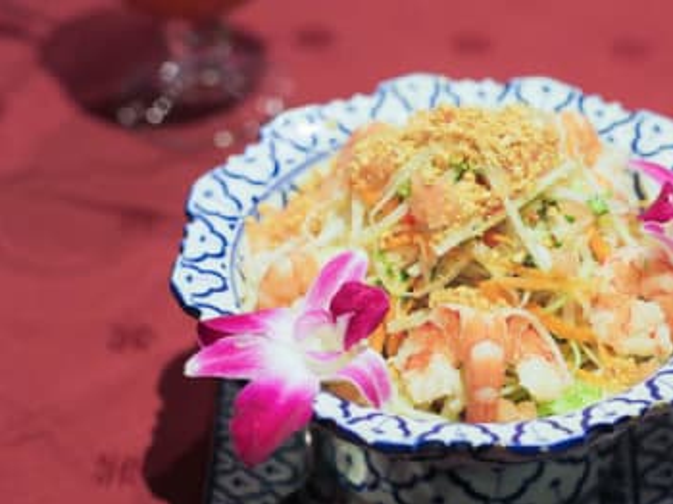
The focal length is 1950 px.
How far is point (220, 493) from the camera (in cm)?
65.0
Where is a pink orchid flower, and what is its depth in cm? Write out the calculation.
Pixel: (297, 354)
Edges: (231, 418), (379, 289)
Apparent span = √((379 − 231)² + (418 − 289)²) = 196 px
Physical span ≈ 5.8 cm
Depth = focal length × physical span ÷ apparent span = 1950 × 5.8 ÷ 196 = 57.7 cm
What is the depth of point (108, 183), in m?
0.79
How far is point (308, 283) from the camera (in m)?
0.62
